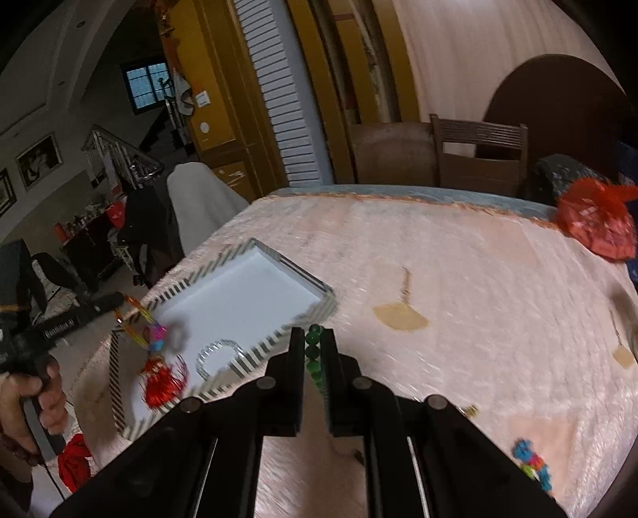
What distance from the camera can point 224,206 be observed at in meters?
0.969

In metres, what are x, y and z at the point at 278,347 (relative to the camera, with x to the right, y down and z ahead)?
(-0.033, 0.086, 0.270)

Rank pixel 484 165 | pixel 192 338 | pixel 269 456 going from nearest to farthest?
1. pixel 269 456
2. pixel 192 338
3. pixel 484 165

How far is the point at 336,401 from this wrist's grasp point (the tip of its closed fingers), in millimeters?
59

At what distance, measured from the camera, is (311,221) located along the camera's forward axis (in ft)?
1.698

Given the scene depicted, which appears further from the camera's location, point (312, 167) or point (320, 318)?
point (312, 167)

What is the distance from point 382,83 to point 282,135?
0.549 metres

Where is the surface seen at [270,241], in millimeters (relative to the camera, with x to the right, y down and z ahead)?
(-77, -64, 495)

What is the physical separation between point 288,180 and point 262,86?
0.535 m

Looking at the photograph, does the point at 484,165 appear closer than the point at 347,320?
No

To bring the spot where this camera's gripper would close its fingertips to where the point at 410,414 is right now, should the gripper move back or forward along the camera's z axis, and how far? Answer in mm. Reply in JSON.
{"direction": "back", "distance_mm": 67}

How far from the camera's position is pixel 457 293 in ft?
0.910

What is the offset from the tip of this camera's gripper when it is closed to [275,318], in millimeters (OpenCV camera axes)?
(-44, 25, 194)

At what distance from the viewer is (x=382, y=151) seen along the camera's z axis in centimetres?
87.7

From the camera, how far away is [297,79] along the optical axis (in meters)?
0.856

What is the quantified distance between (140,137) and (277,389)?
5.022 meters

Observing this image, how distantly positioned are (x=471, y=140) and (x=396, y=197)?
48.3 cm

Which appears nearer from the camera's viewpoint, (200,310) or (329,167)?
(200,310)

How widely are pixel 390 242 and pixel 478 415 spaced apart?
0.991 ft

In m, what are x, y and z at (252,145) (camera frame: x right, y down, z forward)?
(-0.278, -0.641, 1.093)

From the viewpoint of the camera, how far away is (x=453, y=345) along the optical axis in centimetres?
22.6

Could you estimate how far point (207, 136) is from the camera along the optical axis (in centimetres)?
111.5

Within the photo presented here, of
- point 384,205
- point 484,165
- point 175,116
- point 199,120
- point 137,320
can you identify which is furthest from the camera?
point 175,116

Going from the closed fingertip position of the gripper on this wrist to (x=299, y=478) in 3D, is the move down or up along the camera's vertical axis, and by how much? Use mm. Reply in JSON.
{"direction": "down", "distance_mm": 147}

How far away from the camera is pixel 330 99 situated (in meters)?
0.857

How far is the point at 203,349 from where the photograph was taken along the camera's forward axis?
305 mm

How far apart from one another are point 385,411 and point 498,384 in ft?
0.711
